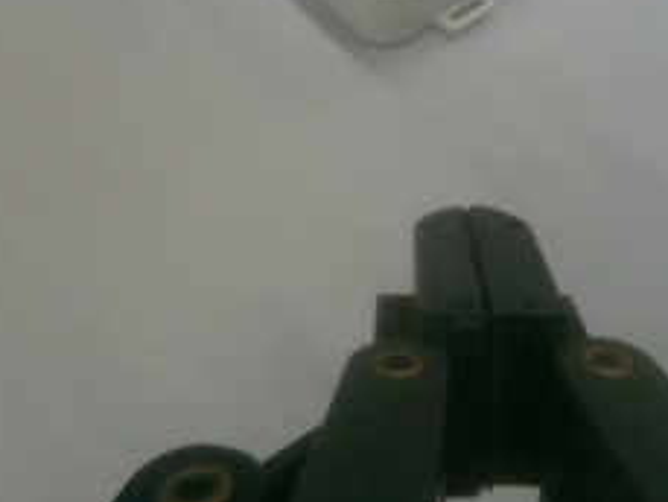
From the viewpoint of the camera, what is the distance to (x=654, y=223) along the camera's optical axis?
0.184 m

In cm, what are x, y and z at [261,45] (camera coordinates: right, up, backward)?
(-2.5, 7.1, -22.1)

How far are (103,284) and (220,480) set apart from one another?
0.464 feet

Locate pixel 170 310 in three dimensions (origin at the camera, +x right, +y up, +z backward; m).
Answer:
(-0.045, -0.017, -0.187)

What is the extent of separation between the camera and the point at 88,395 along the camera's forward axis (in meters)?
0.180

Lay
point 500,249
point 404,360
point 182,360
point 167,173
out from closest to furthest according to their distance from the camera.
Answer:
1. point 404,360
2. point 500,249
3. point 182,360
4. point 167,173

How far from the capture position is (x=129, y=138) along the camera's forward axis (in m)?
0.210

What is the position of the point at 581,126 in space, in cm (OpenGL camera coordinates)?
(8.1, 4.1, -19.8)

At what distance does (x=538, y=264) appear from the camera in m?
0.092

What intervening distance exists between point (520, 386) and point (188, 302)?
0.126 metres

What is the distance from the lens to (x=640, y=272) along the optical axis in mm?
179

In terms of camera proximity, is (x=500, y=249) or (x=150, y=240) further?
(x=150, y=240)

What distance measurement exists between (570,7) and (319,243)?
0.415 ft

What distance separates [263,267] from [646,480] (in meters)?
0.145

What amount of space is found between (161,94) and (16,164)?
4.9 cm

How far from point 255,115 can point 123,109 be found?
0.141 ft

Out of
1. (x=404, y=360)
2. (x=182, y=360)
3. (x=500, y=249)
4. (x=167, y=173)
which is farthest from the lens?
(x=167, y=173)

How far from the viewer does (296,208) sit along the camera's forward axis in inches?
7.73

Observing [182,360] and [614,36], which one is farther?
[614,36]

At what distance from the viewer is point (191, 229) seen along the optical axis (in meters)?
0.196

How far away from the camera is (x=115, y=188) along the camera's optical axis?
204 mm

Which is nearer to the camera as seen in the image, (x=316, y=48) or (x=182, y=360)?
(x=182, y=360)

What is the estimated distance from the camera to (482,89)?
0.207 metres
